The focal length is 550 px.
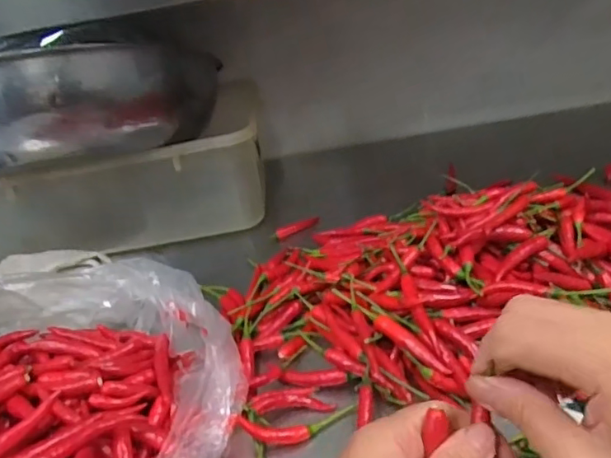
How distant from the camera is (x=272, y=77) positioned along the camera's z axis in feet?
2.589

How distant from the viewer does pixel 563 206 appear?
1.615ft

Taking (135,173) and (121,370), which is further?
(135,173)

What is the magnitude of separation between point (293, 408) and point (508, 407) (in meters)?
0.189

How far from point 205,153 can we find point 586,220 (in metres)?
0.379

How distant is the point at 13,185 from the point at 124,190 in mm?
119

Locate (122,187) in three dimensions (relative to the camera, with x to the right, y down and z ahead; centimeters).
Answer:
(-21.8, -5.0, 65.1)

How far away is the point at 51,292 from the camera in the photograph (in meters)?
0.439

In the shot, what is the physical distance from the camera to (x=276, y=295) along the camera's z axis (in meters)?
0.497

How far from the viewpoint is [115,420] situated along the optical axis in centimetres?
34.6

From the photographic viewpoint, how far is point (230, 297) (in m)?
0.528

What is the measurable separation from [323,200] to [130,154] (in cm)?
33.6

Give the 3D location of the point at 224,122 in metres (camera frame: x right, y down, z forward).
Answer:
(-0.112, -0.148, 0.757)

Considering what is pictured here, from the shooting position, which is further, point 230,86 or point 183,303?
point 230,86

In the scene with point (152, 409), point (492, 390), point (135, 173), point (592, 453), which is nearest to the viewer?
point (592, 453)

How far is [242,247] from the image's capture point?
26.02 inches

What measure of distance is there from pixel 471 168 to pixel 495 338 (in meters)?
0.698

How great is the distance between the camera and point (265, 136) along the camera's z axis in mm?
803

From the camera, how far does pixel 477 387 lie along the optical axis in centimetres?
26.0

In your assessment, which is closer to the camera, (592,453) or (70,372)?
(592,453)

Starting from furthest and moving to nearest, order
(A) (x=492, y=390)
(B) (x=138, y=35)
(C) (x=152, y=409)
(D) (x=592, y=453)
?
(B) (x=138, y=35) → (C) (x=152, y=409) → (A) (x=492, y=390) → (D) (x=592, y=453)

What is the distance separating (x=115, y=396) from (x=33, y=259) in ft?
0.965

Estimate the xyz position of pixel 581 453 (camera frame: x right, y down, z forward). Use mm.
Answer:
(109, 89, 220)
